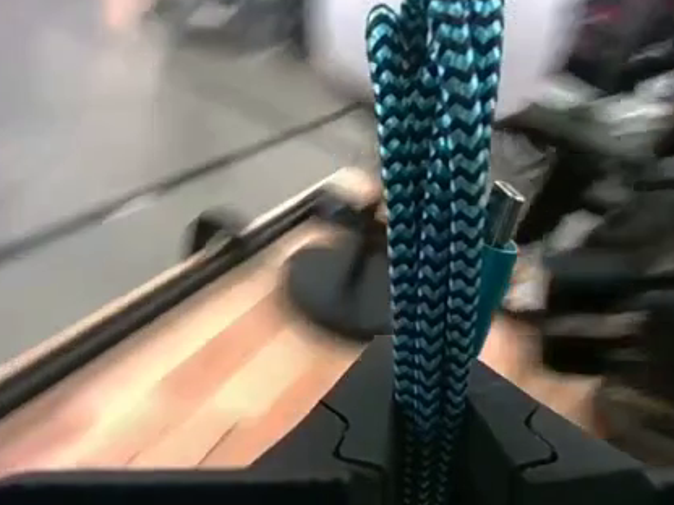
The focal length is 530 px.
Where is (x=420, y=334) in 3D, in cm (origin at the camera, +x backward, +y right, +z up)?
(-7.3, 1.2, -1.1)

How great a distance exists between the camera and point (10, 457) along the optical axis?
0.400 meters

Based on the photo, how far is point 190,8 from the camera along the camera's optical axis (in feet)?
13.223

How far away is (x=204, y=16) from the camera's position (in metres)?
4.073

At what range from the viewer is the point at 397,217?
7.0 cm

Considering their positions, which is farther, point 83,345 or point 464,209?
point 83,345

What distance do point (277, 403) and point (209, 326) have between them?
122 millimetres

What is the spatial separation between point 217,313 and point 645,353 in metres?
0.473

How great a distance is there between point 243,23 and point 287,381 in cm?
413.2

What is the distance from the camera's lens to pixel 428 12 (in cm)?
6.2

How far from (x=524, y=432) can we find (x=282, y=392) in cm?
48.2

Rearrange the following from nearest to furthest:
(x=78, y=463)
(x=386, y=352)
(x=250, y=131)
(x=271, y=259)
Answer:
(x=386, y=352) → (x=78, y=463) → (x=271, y=259) → (x=250, y=131)

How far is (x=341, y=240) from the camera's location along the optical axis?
748mm

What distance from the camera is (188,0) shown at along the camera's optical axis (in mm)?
4014

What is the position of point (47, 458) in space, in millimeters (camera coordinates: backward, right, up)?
(-403, -219, -157)

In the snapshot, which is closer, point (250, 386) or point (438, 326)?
point (438, 326)

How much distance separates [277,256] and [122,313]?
22.2cm

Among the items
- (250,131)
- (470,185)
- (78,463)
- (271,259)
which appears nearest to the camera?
(470,185)

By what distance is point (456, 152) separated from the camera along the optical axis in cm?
6.5

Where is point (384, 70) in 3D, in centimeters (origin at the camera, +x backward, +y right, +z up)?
(-6.6, 0.6, 2.3)

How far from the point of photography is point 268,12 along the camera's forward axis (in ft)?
13.513

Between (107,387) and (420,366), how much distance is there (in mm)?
465

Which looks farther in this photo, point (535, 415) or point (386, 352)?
point (386, 352)
